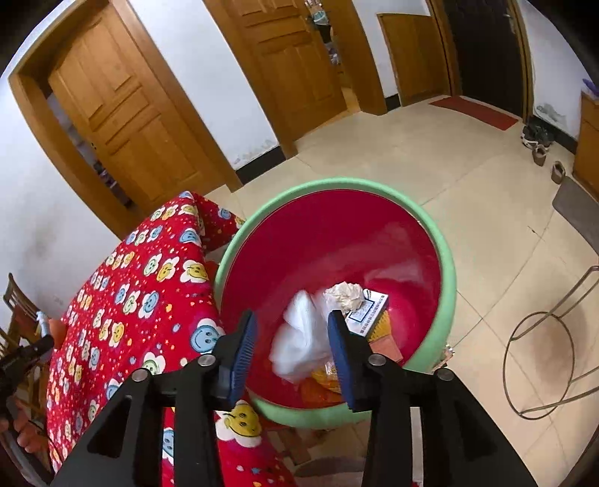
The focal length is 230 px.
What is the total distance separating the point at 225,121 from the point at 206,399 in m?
1.493

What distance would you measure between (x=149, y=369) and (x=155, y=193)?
5.954 feet

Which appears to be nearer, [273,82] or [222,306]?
[222,306]

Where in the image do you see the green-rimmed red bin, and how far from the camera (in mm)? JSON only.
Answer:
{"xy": [447, 258], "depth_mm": 142}

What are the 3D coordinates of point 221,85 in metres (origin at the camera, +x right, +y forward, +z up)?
(-0.432, 1.041, 1.005)

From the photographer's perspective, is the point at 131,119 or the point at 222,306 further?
the point at 131,119

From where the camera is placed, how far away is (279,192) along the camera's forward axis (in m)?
1.312

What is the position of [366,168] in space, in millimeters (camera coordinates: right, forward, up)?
(393, 1161, 482)

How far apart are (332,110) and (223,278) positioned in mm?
2056

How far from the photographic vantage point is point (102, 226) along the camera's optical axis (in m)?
1.212

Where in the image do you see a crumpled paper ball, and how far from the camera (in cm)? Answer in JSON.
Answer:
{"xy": [344, 294], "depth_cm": 36.7}

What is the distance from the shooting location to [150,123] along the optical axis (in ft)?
3.835

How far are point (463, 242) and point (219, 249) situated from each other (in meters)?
0.806

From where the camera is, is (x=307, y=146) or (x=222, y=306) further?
(x=307, y=146)

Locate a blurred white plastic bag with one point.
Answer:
(303, 337)

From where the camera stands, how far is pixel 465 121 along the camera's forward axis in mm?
1142

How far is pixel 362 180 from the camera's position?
224 mm

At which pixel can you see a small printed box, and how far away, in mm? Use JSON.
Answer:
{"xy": [368, 313], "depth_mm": 364}

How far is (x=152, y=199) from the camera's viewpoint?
5.230ft

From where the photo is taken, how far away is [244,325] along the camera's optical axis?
102 mm

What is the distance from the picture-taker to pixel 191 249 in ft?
0.840
